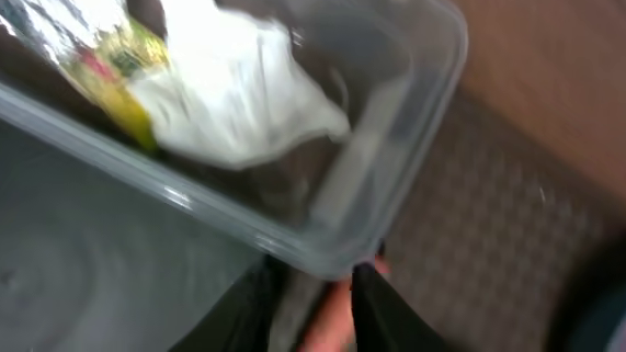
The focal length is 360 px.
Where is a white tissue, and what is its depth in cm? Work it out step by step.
Location: (235, 104)
Opposite edges: (186, 155), (263, 21)
Span in the image = √((263 − 186)² + (155 − 21)²) = 155 px
True span ≈ 9.5 cm
Depth = focal length × true span ÷ span in the image = 360 × 9.5 ÷ 155 = 22.1 cm
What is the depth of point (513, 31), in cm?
28.9
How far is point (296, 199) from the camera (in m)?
0.237
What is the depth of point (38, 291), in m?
0.199
